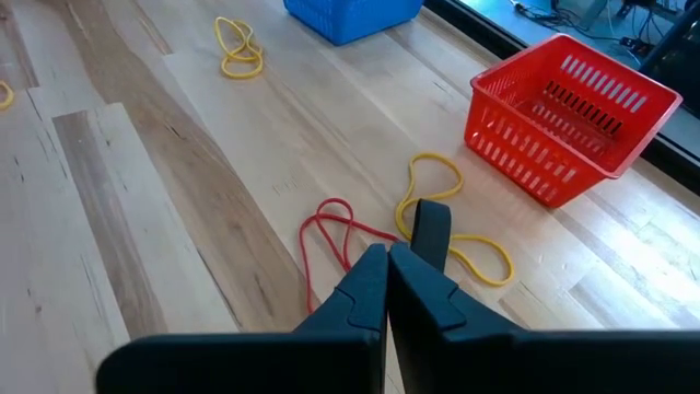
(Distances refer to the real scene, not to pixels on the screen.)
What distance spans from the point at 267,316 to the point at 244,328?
13 mm

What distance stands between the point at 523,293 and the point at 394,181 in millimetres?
111

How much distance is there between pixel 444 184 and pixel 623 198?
0.15 metres

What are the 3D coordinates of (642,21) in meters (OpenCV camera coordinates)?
(2.072, -1.276, 2.553)

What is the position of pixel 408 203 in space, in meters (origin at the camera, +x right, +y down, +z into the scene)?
(0.036, 0.004, 0.245)

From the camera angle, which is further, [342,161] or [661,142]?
[661,142]

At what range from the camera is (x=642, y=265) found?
246 millimetres

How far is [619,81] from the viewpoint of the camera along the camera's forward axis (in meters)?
0.30

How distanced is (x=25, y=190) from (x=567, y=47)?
1.398 feet

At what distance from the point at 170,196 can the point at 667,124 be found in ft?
8.71

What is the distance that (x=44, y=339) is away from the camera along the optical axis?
6.44 inches

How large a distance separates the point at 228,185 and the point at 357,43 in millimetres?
221

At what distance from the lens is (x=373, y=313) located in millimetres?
63

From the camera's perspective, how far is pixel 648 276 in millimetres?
240

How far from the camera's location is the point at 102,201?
0.21 metres

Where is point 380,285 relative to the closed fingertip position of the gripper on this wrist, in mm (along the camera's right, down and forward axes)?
(-6, 0, -35)

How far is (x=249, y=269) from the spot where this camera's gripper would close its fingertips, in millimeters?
117

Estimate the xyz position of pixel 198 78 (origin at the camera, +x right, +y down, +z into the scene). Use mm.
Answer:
(-132, -100, 295)

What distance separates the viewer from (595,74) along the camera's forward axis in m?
0.32

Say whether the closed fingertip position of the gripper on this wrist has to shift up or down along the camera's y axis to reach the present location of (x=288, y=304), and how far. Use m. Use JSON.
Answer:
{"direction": "down", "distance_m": 0.039}

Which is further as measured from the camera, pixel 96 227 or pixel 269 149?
pixel 269 149

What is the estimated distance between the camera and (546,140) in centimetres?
23.0

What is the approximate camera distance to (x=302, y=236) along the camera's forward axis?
21.8 cm

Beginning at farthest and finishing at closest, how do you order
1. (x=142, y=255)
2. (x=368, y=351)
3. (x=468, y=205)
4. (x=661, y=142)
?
(x=661, y=142), (x=468, y=205), (x=142, y=255), (x=368, y=351)

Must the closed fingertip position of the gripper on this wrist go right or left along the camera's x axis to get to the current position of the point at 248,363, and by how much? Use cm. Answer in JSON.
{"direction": "left", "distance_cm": 2.1}

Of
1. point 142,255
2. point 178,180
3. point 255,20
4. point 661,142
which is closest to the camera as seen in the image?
point 142,255

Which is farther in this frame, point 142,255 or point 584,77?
point 584,77
